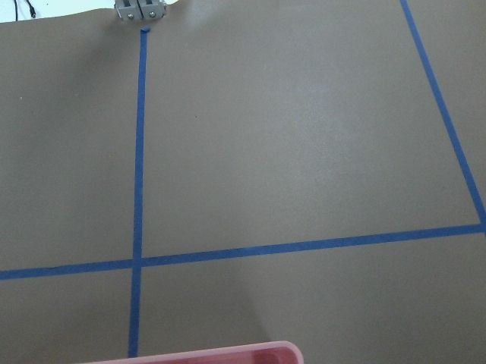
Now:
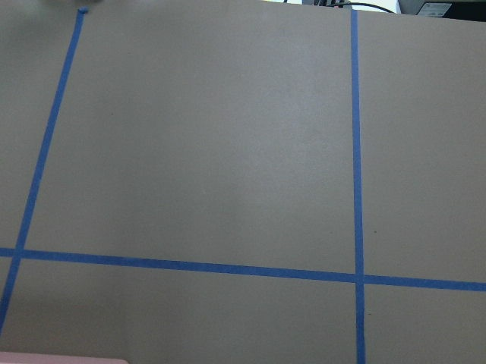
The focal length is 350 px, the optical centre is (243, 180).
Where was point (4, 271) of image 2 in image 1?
[127, 282]
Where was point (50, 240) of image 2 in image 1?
[166, 244]
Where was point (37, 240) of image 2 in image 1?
[153, 246]
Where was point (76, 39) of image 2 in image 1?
[144, 58]
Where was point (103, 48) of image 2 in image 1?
[172, 60]
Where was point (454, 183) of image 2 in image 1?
out of view
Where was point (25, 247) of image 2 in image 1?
[143, 256]
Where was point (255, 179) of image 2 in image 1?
[352, 151]
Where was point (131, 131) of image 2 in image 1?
[218, 129]
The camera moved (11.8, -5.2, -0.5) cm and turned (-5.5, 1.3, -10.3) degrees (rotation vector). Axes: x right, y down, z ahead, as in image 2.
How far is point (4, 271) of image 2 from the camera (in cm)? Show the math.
Match in image 1: (127, 282)
Lens distortion: small
Corrected for the turn = (127, 282) rotated by (5.5, -1.3, 10.3) degrees = (107, 225)
Disparity in x = 107 - 4 = 103 px
Pixels from centre = 107 - 243 = -136 px
Depth = (focal length · move right - pixels from centre · move ahead) / disparity = (350 · 11.8 - (-136) · (-0.5)) / 103 = (4130 - 68) / 103 = 4062 / 103 = 39.4 cm
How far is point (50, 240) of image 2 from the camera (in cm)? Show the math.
Match in image 1: (166, 244)
Lens distortion: small
Corrected for the turn = (166, 244) rotated by (5.5, -1.3, 10.3) degrees = (151, 195)
Disparity in x = 151 - 50 = 101 px
Pixels from centre = 151 - 243 = -92 px
Depth = (focal length · move right - pixels from centre · move ahead) / disparity = (350 · 11.8 - (-92) · (-0.5)) / 101 = (4130 - 46) / 101 = 4084 / 101 = 40.4 cm
